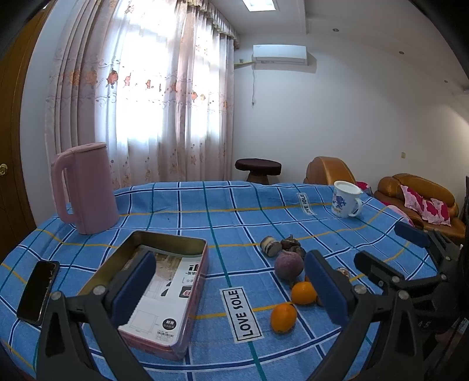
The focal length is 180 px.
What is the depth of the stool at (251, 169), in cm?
230.0
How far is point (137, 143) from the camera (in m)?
1.145
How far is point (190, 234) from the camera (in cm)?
39.4
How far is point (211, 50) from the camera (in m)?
1.610
